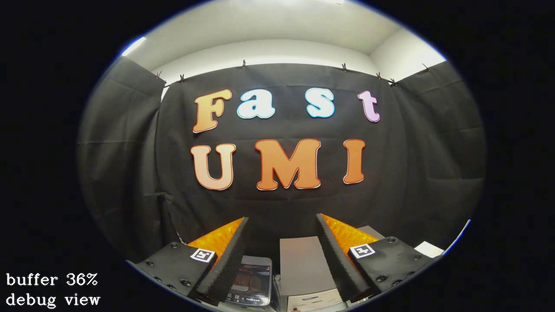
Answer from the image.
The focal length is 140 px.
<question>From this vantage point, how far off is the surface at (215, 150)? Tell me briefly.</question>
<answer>The depth is 78.6 cm.</answer>
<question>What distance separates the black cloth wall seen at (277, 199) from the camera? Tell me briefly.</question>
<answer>Looks like 77.9 cm.</answer>
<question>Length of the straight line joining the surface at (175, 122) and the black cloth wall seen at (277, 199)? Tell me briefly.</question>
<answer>The distance is about 95.6 cm.</answer>
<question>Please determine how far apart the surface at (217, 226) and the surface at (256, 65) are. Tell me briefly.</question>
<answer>The distance is about 138.9 cm.</answer>
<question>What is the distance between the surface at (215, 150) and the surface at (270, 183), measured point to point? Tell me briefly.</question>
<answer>I'd say 41.3 cm.</answer>
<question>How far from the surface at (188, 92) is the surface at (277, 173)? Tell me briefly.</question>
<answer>About 98.9 cm apart.</answer>
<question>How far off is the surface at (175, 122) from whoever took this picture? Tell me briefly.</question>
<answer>About 77.9 cm from the camera.</answer>
